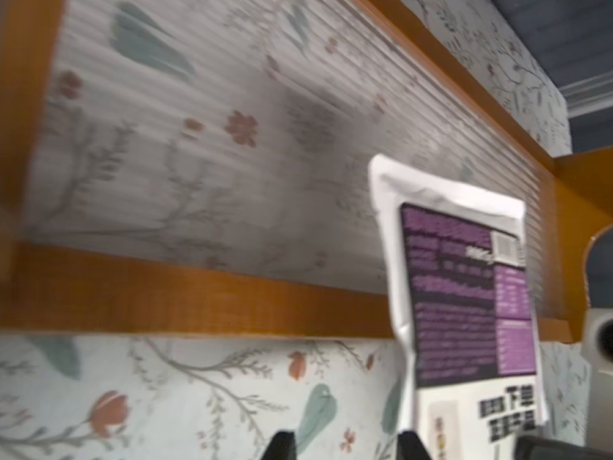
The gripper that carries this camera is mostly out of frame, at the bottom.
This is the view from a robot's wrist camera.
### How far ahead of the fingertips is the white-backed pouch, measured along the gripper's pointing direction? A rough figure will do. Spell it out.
seven centimetres

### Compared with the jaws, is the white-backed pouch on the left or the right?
right

